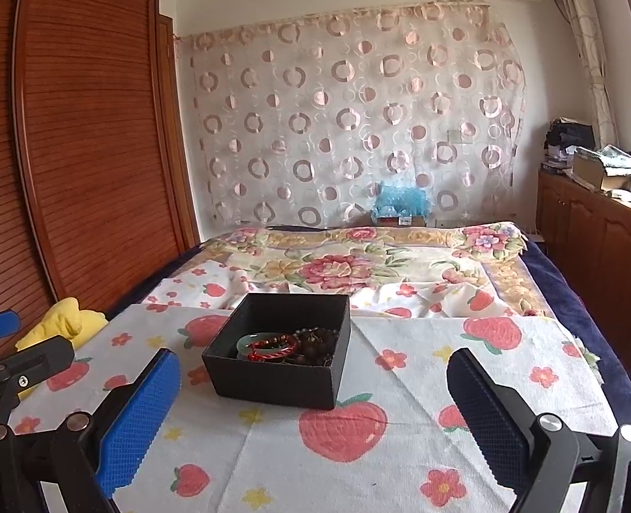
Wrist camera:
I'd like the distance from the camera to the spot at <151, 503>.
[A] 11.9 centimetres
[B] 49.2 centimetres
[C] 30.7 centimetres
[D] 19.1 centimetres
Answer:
[D]
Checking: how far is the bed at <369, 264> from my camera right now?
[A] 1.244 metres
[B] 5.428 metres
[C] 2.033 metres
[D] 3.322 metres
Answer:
[A]
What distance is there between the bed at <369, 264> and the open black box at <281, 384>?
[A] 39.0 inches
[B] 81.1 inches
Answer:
[A]
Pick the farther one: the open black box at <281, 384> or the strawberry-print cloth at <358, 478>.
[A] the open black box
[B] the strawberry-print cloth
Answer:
[A]
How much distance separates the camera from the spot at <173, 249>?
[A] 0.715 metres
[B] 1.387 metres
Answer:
[B]
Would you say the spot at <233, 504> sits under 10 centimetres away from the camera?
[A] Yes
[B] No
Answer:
[B]
